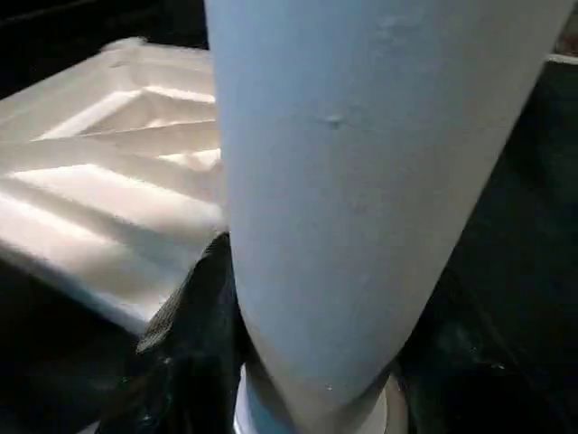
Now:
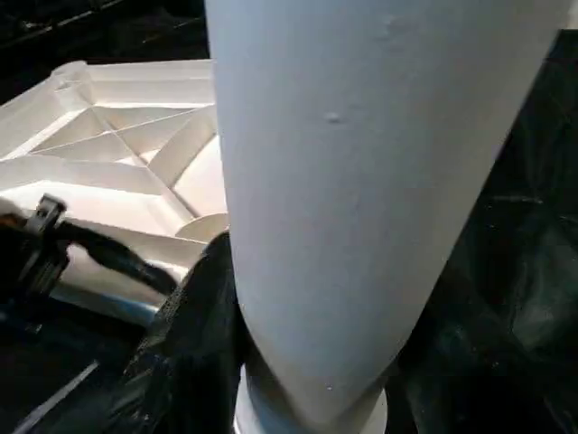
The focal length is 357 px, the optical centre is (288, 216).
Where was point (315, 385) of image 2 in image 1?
moved
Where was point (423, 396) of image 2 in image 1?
on the gripper
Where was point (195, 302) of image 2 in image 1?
on the gripper
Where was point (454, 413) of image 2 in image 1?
on the gripper
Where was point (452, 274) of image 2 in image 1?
on the gripper
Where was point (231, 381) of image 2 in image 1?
on the gripper
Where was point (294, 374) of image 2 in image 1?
moved
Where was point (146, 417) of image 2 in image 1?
on the gripper
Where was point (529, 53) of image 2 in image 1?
on the gripper
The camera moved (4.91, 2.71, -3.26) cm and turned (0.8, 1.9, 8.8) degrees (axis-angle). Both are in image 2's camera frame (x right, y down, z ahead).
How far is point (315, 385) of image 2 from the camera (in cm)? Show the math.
Same point in image 1: it moved, so can't triangulate
Estimated depth ≈ 7.4 cm
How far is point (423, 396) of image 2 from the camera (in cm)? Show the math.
Same point in image 1: it moves with the camera, so can't triangulate
Estimated depth ≈ 7.1 cm
